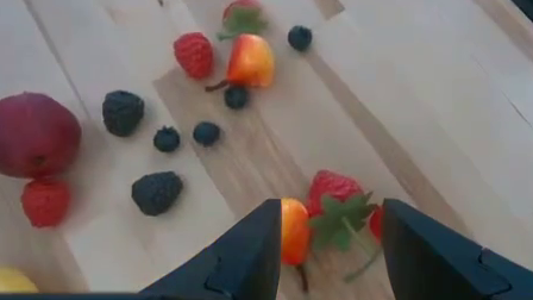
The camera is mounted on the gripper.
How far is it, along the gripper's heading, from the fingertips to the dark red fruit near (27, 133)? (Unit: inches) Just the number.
3.4

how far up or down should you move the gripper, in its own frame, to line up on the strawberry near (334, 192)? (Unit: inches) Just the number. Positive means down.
1.2

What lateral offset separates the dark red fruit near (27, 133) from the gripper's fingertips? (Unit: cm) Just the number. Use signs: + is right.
-14.9

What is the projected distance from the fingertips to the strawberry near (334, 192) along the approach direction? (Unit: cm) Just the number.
7.7

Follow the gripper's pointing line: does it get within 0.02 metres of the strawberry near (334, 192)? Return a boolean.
false

